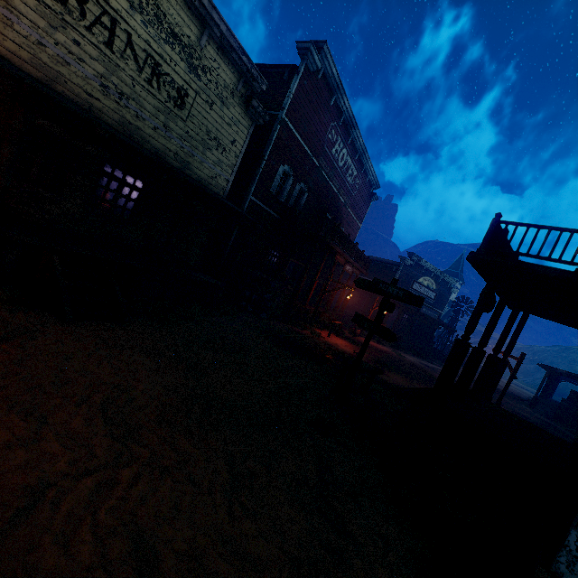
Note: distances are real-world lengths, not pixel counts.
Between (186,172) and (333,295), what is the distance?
42.4 feet

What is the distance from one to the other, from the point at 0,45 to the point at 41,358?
21.7ft

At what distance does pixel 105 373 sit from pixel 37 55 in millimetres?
7237

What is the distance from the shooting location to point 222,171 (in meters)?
11.7

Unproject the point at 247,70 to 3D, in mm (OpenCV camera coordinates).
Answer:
(-1536, -7977, 10570)

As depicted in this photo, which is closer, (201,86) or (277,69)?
(201,86)

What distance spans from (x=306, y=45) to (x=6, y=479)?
16.4 metres

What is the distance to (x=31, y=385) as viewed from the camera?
358cm

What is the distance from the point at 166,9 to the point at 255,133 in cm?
614

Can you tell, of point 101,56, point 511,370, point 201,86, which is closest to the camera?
point 101,56

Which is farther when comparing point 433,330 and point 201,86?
point 433,330

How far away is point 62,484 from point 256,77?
41.9 ft

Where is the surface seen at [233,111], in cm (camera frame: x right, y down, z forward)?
(-212, -676, 1101)

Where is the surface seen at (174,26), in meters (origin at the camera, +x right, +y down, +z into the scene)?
(-3.29, -7.55, 8.31)

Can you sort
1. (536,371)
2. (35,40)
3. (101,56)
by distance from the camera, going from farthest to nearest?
(536,371), (101,56), (35,40)

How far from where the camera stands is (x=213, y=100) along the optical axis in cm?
1016

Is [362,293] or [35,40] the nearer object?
[35,40]

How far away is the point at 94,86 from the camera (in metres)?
7.35

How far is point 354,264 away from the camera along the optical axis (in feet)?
64.8

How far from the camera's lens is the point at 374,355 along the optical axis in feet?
54.5

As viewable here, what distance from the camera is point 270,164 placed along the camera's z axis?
45.9 ft

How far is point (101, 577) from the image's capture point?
2.07 meters

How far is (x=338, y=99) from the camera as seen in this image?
16.3m
